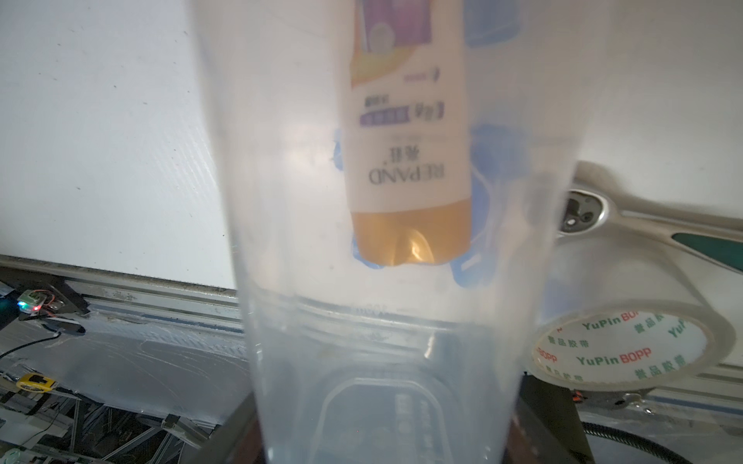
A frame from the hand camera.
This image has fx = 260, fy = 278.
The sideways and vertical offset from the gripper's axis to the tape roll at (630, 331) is 17 cm to the right and 5 cm down.
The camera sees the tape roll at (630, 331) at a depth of 17 cm.
